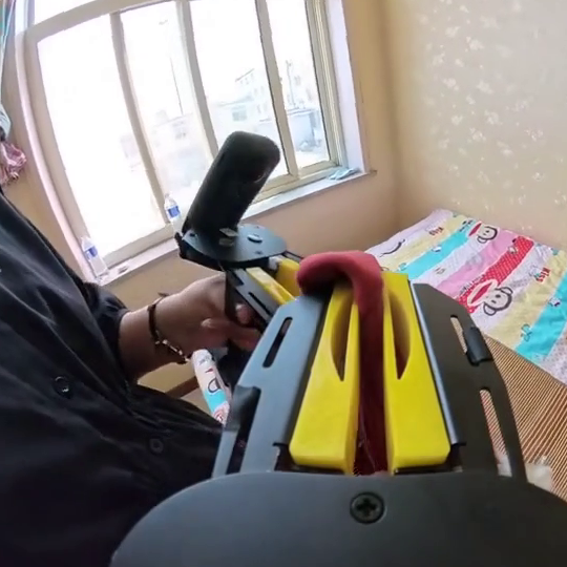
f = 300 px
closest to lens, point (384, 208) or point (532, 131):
point (532, 131)
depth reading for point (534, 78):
2.9 feet
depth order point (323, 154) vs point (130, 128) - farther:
point (323, 154)
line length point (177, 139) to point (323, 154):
3.6 feet
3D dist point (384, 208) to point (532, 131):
4.2 feet
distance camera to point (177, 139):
5.7 feet
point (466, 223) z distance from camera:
5.4 feet
